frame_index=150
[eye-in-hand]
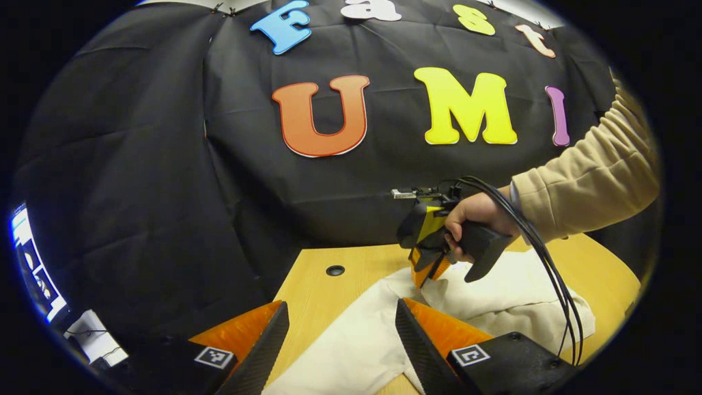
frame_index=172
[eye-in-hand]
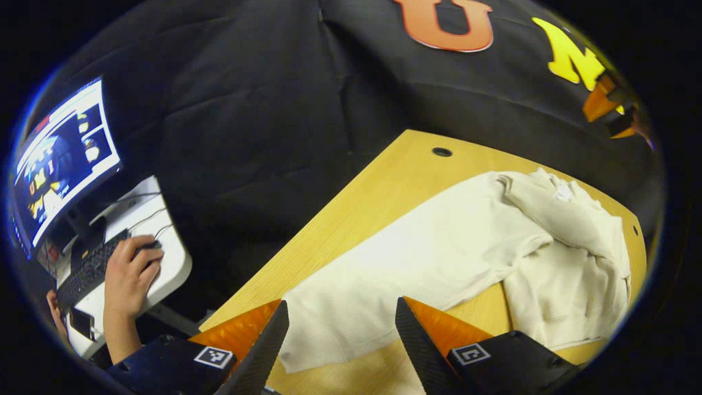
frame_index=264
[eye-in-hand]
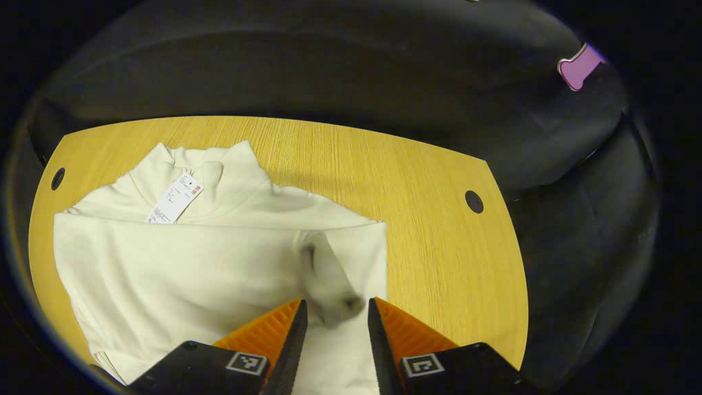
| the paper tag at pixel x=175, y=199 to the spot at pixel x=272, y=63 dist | 22.1 cm |
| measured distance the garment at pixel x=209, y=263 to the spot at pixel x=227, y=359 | 15.6 cm |
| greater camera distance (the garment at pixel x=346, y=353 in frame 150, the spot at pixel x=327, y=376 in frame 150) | the garment at pixel x=346, y=353 in frame 150 |
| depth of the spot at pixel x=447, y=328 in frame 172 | 8.9 cm |
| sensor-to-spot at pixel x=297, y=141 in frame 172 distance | 70.8 cm |
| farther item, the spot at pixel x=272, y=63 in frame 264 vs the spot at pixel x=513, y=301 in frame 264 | the spot at pixel x=513, y=301 in frame 264 |
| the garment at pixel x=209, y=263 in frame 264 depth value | 17.8 cm |
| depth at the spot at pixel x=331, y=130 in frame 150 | 64.0 cm |
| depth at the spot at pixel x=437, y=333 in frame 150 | 8.7 cm |
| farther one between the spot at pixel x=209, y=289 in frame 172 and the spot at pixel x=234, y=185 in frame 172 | the spot at pixel x=209, y=289 in frame 172 |
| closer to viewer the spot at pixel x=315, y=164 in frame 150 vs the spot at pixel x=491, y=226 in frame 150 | the spot at pixel x=491, y=226 in frame 150 |
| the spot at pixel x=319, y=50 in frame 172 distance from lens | 56.9 cm |
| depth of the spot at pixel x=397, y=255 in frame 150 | 60.6 cm |
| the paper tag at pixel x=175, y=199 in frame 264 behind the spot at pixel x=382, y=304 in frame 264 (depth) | 7.6 cm |
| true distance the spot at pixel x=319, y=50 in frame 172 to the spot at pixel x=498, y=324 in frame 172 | 87.0 cm |
